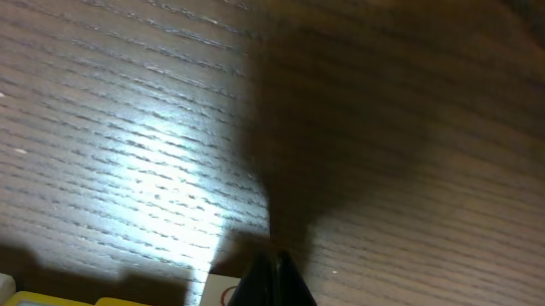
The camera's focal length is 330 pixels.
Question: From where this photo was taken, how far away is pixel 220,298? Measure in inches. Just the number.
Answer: 4.0

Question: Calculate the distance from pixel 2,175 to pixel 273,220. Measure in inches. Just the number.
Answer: 3.4

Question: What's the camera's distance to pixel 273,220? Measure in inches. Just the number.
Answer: 4.1

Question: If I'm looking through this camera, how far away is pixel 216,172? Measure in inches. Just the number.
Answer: 3.9

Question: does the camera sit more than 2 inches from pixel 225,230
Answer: Yes

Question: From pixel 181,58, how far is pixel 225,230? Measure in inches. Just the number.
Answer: 2.1

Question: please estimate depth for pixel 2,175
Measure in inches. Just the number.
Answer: 3.9

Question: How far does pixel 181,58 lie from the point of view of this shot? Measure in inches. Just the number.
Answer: 3.5

